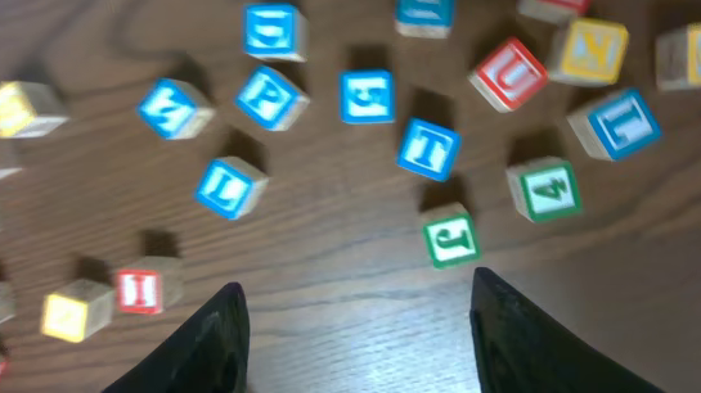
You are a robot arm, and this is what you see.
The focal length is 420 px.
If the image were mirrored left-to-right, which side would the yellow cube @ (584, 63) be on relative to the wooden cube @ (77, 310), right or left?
left

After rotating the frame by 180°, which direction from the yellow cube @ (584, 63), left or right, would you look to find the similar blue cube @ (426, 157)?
right

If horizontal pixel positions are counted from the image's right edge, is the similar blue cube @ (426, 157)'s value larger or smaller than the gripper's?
smaller

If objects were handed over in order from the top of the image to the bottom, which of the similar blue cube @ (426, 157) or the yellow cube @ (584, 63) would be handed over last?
the similar blue cube

